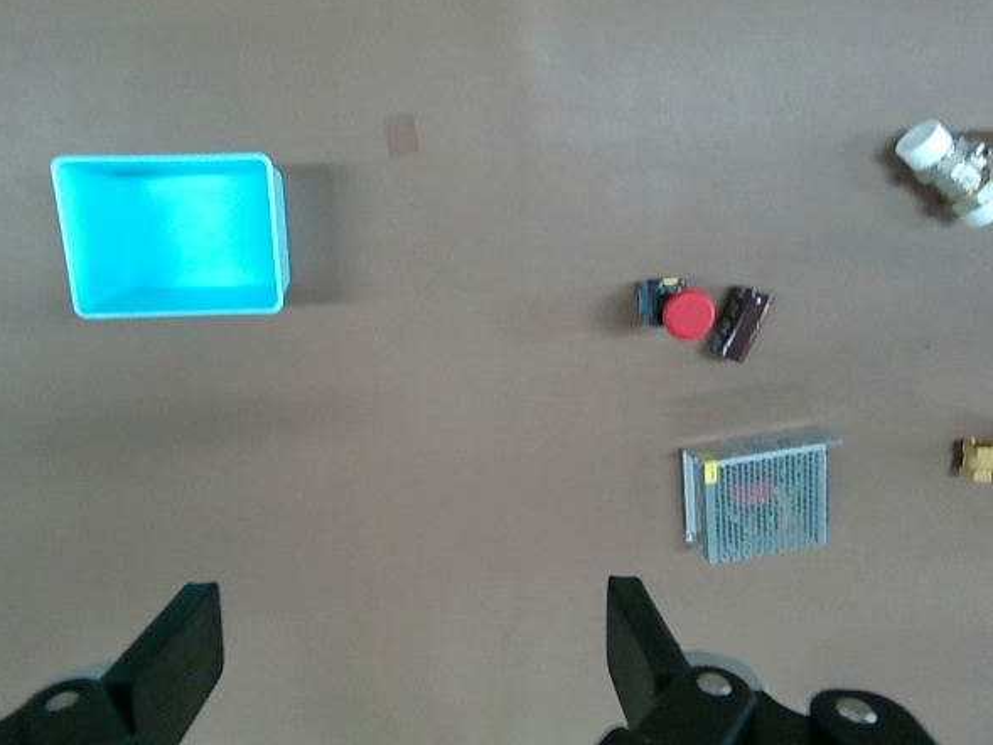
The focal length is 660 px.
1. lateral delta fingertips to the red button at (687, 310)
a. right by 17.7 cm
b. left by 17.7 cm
a. right by 17.7 cm
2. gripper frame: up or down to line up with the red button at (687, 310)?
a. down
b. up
b. up
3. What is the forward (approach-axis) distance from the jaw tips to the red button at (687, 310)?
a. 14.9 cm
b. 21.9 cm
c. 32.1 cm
c. 32.1 cm
